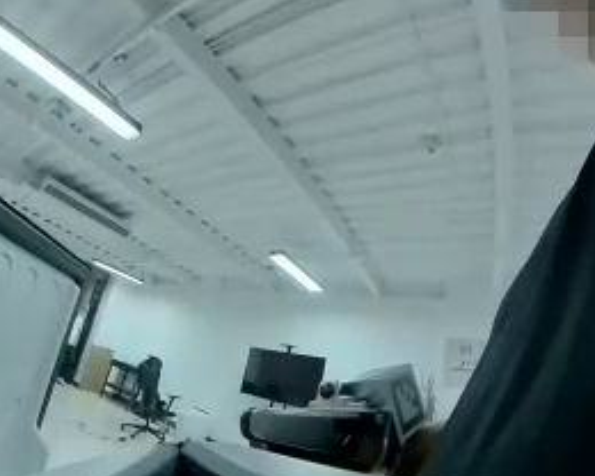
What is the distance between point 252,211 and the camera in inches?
153.61

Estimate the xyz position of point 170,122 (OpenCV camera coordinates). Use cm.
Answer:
(-100.4, -99.0, 268.4)

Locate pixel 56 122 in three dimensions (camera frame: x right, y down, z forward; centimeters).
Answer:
(-213.4, -114.4, 258.1)

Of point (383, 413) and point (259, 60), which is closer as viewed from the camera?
point (383, 413)

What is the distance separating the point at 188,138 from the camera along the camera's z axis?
112.50 inches

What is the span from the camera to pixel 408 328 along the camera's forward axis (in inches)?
186.89

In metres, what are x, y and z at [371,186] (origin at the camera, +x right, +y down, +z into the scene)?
(0.662, -0.451, 3.199)

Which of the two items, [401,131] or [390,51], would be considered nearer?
[390,51]

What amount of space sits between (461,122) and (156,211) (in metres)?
3.100

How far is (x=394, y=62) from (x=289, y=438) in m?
2.219

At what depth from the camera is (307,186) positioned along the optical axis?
3.107 m

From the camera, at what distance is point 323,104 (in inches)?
94.88

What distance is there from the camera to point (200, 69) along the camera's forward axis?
1.956m

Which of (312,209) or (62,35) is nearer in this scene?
(62,35)

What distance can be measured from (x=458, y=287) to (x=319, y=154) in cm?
308.1

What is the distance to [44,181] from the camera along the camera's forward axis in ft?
10.714

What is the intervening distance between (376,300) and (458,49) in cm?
372.8

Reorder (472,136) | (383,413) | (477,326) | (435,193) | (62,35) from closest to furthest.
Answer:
(383,413) → (62,35) → (472,136) → (435,193) → (477,326)

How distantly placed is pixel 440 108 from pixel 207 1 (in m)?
1.582

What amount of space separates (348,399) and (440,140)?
2.580 m

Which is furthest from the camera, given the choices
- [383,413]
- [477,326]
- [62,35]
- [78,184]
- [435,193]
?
[477,326]

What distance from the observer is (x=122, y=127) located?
6.784 ft

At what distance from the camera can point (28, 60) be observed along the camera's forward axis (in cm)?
149.7
